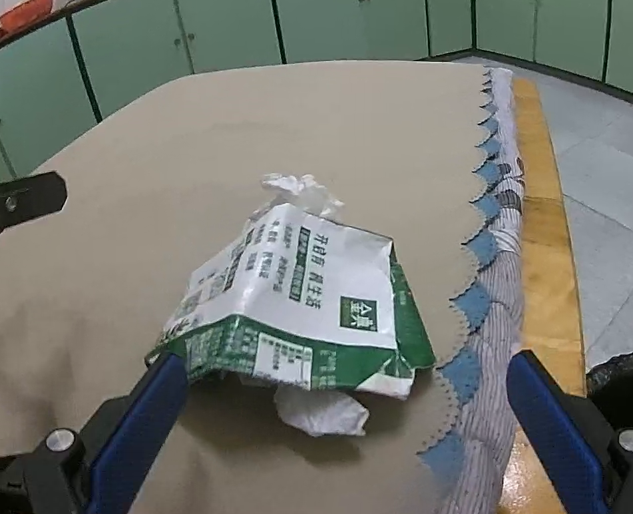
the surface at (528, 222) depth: 22 cm
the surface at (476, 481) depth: 11 cm
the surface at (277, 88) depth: 45 cm
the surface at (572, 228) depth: 91 cm
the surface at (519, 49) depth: 194 cm
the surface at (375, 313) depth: 14 cm
